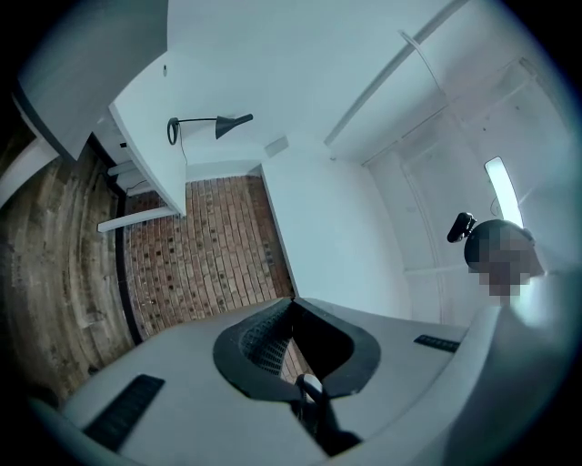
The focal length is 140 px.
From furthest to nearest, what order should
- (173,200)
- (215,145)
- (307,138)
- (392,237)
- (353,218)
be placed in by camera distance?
(392,237) → (353,218) → (307,138) → (215,145) → (173,200)

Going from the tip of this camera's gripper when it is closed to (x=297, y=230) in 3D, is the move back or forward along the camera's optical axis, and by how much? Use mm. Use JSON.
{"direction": "forward", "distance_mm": 966}

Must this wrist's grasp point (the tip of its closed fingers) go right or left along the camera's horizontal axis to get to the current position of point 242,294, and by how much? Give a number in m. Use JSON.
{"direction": "left", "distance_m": 0.361}

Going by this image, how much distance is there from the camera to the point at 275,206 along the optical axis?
1061mm

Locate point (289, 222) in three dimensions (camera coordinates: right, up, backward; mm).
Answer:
(-6, 76, -1068)

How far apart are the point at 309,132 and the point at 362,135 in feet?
1.941

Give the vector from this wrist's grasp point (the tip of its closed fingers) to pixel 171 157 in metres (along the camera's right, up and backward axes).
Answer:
(-0.648, 0.459, -0.433)

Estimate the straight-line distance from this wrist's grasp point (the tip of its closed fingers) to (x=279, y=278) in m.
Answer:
1.009

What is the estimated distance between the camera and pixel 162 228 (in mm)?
807

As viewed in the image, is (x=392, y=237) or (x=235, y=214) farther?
(x=392, y=237)

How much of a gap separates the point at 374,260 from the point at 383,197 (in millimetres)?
970

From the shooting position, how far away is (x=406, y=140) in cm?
121.4

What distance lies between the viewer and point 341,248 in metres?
1.193

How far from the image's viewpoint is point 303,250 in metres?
1.049

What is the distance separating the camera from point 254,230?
108.9 cm

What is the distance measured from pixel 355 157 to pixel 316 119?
0.885m

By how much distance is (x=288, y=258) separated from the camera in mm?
992

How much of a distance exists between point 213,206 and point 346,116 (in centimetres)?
138.6

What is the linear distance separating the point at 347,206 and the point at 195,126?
148.8cm

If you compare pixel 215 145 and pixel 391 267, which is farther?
pixel 391 267

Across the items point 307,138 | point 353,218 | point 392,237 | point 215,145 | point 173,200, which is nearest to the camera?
point 173,200

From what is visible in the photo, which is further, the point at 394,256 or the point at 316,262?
the point at 394,256

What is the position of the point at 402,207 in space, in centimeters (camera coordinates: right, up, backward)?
(146.2, 32.9, -148.4)

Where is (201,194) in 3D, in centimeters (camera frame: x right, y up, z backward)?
(-72.9, 31.1, -98.8)

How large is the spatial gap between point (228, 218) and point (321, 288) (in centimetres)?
91.8

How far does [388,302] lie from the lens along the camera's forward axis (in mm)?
1280

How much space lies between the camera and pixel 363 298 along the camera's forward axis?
1.150 meters
